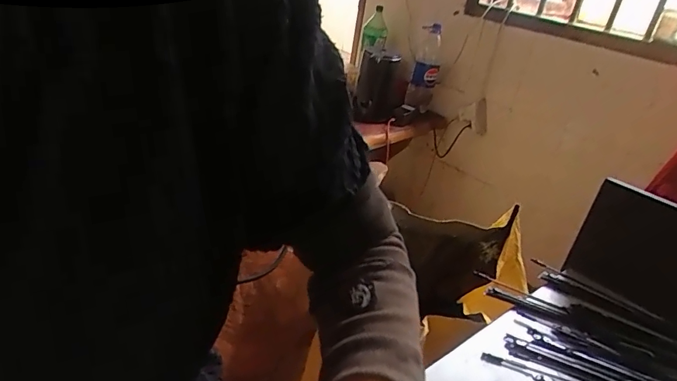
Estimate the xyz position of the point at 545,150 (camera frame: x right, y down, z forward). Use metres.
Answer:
(0.653, -0.127, 1.445)

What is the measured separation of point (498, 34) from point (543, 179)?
1.663ft

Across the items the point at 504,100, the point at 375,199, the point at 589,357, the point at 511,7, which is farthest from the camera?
the point at 504,100

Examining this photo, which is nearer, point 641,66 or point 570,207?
point 641,66

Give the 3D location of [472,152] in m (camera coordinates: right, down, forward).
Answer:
(0.460, -0.132, 1.574)

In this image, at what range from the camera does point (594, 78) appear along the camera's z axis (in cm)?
109.7

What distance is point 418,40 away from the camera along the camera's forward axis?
1.478 metres

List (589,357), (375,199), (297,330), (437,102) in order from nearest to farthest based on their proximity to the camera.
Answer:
(375,199)
(589,357)
(297,330)
(437,102)

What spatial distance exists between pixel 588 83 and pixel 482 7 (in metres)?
0.391

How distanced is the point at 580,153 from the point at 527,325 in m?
1.134

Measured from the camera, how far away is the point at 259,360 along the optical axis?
2.789 ft

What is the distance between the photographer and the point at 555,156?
1.439m

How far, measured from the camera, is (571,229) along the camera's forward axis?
1.405 meters

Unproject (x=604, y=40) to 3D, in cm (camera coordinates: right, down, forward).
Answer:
(60.1, -33.8, 103.2)

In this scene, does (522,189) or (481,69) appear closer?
(481,69)

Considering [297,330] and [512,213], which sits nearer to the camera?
[512,213]

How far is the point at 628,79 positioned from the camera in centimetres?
100.5

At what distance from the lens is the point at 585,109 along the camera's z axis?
1.235 metres

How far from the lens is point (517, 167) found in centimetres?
154.6

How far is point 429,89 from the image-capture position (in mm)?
1520

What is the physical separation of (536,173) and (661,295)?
3.215 ft

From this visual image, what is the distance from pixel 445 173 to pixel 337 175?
1.402 m

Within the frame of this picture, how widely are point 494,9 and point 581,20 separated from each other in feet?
0.761
